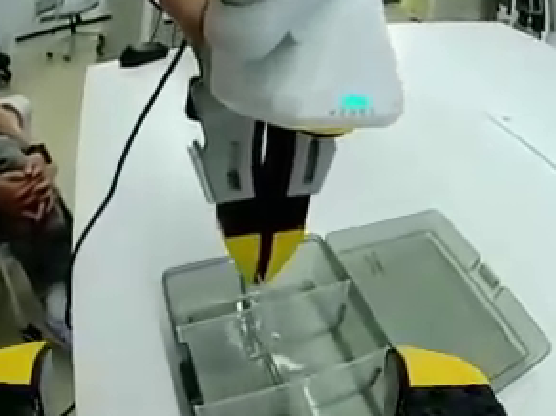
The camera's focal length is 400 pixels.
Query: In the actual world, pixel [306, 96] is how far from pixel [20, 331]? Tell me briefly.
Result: Roughly 48.7 inches in a straight line.
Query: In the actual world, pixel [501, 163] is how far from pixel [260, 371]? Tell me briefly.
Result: Roughly 15.2 inches in a straight line.
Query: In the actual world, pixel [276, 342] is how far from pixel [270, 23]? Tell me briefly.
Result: Roughly 8.9 inches in a straight line.
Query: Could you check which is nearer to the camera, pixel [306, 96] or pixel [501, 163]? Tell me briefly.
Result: The nearer one is pixel [306, 96].
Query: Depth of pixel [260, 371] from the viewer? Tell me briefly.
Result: Its depth is about 10.2 inches.
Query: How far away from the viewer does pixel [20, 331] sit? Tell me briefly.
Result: Pixel [20, 331] sits about 39.2 inches away.
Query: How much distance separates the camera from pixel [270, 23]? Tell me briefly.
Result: That's 4.2 inches.
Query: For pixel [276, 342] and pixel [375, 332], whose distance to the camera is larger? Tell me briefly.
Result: I'd go with pixel [276, 342].
